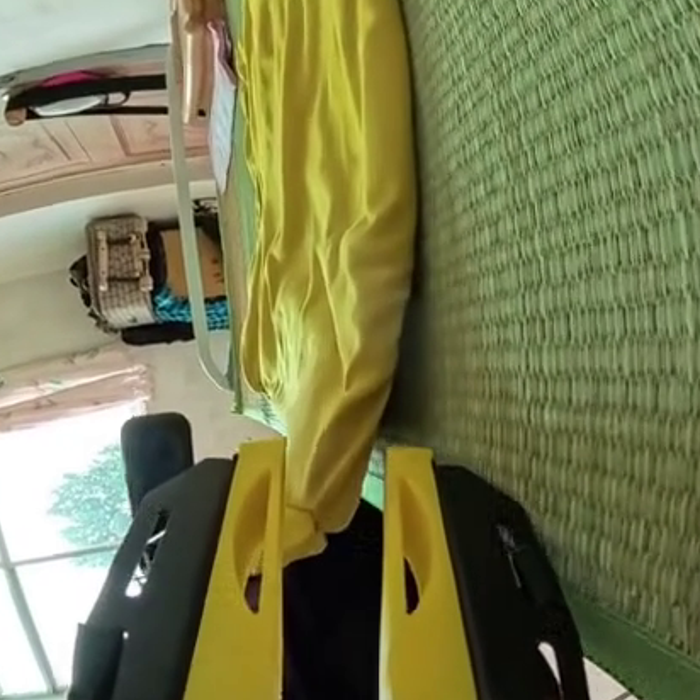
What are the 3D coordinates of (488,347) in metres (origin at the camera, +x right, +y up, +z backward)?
(0.036, 0.002, -0.123)

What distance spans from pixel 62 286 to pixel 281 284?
295.2 centimetres

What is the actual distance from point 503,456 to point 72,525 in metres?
3.613

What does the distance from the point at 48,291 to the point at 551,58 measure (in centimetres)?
322.7

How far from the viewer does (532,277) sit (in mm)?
104

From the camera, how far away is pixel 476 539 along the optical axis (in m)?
0.085

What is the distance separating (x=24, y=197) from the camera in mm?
1775

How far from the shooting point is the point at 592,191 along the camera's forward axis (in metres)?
0.083

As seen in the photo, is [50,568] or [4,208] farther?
[50,568]

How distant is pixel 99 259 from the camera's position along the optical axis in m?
2.111

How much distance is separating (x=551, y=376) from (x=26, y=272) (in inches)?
127.01

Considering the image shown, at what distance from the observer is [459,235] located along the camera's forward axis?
13.4 centimetres

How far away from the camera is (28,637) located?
278.6 cm

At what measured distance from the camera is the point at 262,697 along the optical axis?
0.054 metres

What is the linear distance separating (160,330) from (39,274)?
0.938 m

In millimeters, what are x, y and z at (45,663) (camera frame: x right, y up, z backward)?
(-2539, -2419, -2815)

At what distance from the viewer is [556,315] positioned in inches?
3.80

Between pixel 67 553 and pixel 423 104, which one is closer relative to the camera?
pixel 423 104

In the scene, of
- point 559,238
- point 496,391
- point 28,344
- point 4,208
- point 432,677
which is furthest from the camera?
point 28,344

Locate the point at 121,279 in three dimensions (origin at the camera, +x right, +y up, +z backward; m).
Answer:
(-1.072, 0.371, -2.132)

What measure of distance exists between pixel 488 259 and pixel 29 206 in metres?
2.271

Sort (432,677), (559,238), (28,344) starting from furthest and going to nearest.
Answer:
(28,344) → (559,238) → (432,677)

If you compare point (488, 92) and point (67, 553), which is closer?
point (488, 92)
